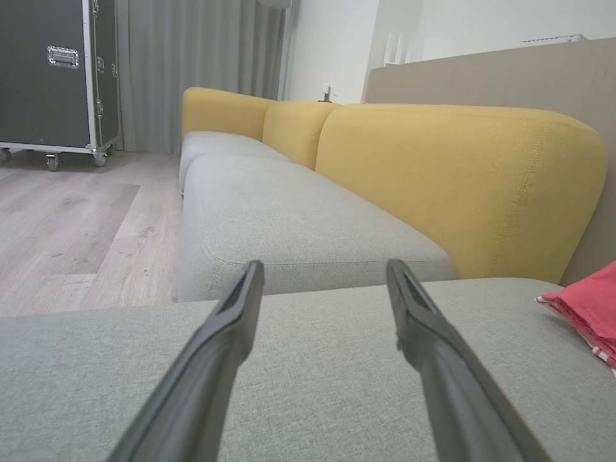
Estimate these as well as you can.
Find the wood floor. Give the pixel, then the depth in centimetres. If something is missing from the image, reply 'not visible'.

[27, 225], 127cm

What distance separates the spot at [228, 246] from the spot at [296, 441] in centimetres? Answer in a sentence.

My estimate is 40cm.

How far is the spot at [64, 196] from where the picture was taken in centimetres? Tell me briefly.

Looks like 166cm.

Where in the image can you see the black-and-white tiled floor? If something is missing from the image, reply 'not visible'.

not visible

Estimate depth: the black wheeled case. (in centimetres) Answer in a sentence. If something is missing from the image, reply 'not visible'.

It's 182cm away.

